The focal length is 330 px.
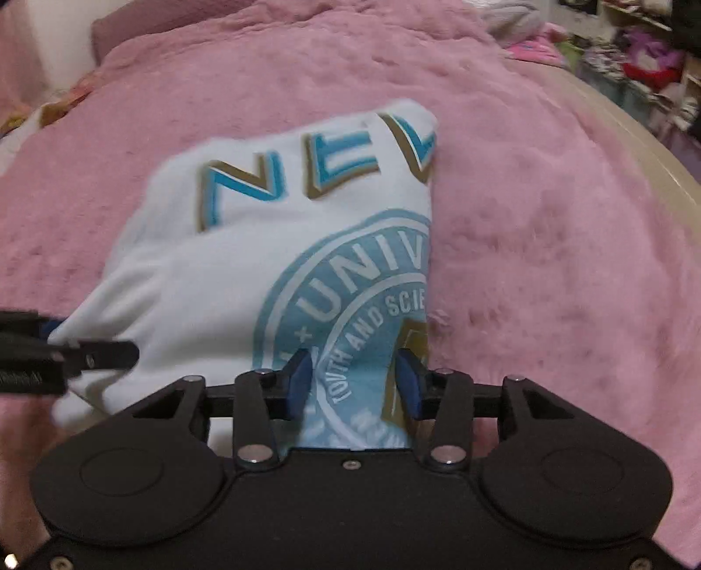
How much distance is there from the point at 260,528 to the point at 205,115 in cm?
38.0

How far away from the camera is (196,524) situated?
0.130 feet

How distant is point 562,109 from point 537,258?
0.34m

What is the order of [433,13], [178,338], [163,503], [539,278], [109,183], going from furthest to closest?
[433,13] > [109,183] > [539,278] > [178,338] > [163,503]

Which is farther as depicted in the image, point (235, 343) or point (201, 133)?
point (201, 133)

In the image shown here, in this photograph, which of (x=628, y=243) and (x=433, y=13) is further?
(x=433, y=13)

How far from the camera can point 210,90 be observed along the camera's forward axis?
0.35 meters

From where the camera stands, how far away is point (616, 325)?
0.14 meters

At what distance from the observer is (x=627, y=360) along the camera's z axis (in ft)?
0.42

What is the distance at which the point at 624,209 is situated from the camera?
19.8 centimetres

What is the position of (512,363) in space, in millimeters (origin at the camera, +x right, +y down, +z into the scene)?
(78, 38, 142)

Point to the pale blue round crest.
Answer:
(351,298)

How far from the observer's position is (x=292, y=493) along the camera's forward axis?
0.161ft

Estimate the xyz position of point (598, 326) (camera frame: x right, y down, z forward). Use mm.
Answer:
(138, 23, 144)

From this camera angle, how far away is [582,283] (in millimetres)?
162

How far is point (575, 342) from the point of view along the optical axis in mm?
142

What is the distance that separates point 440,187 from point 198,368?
19.4 centimetres

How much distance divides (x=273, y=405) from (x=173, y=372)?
0.217ft
